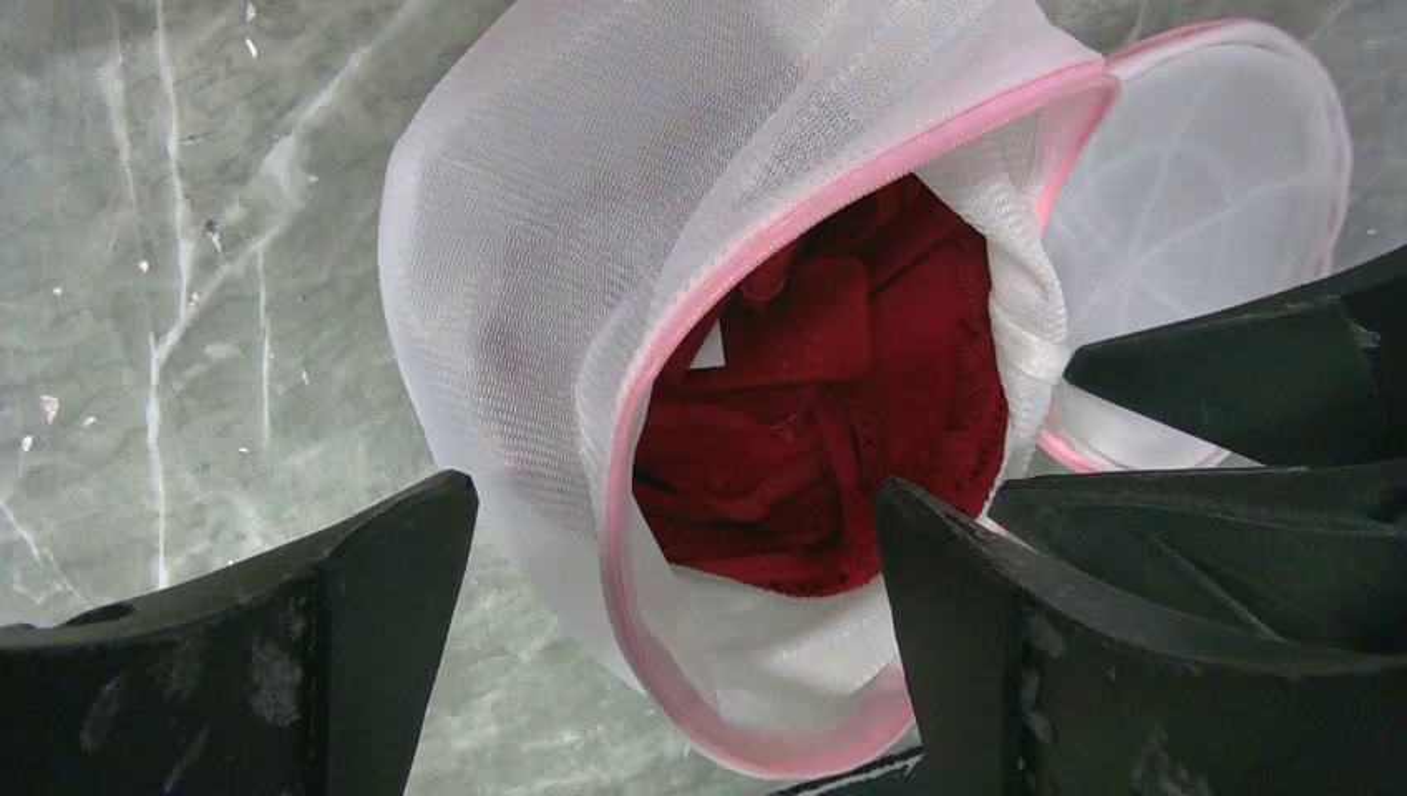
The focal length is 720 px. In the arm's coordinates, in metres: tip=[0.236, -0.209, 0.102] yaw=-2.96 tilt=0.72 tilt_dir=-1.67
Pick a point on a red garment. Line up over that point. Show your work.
Red garment: at (851, 398)
Where the gripper would land: (637, 431)
Gap right in the picture ~ 0.056 m
Gap up in the picture ~ 0.010 m
Picture right, in the arm's axes = (cos(yaw), sin(yaw)) = (cos(-2.96), sin(-2.96)) = (-0.984, -0.181)
Picture up, in the arm's axes = (-sin(yaw), cos(yaw)) = (0.181, -0.984)
Move = gap right * picture right + gap up * picture up = 0.056 * (-0.984, -0.181) + 0.010 * (0.181, -0.984) = (-0.053, -0.020) m
Goal = tip + move = (0.236, -0.209) + (-0.053, -0.020) = (0.183, -0.229) m
Length of the move = sqrt((-0.053)**2 + (-0.020)**2) = 0.057 m
Lined up before moving (within 0.02 m)? 0.057 >= 0.02, so no
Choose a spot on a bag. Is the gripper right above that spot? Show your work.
Bag: at (642, 140)
Where the gripper would land: (637, 431)
Gap right in the picture ~ -0.003 m
Gap up in the picture ~ 0.071 m
Picture right, in the arm's axes = (cos(yaw), sin(yaw)) = (cos(-2.96), sin(-2.96)) = (-0.984, -0.181)
Picture up, in the arm's axes = (-sin(yaw), cos(yaw)) = (0.181, -0.984)
Move = gap right * picture right + gap up * picture up = -0.003 * (-0.984, -0.181) + 0.071 * (0.181, -0.984) = (0.016, -0.069) m
Goal = tip + move = (0.236, -0.209) + (0.016, -0.069) = (0.252, -0.278) m
Length of the move = sqrt(0.016**2 + (-0.069)**2) = 0.071 m
Lined up (within 0.02 m)? 0.071 >= 0.02, so no
